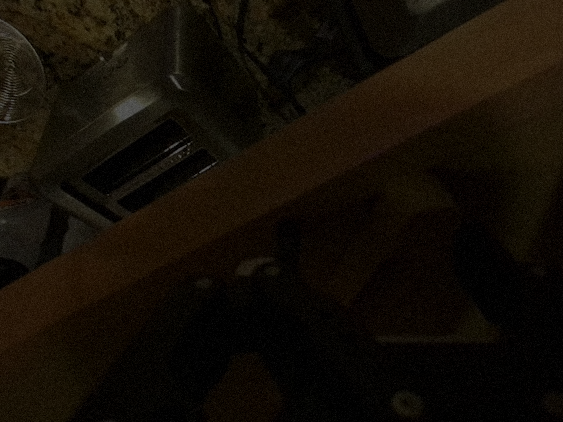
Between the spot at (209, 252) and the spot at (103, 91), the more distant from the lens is the spot at (103, 91).
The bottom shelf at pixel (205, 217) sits 6.8 inches from the camera.
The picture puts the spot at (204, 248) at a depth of 6.5 inches.
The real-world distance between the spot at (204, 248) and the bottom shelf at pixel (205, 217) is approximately 0.5 inches.
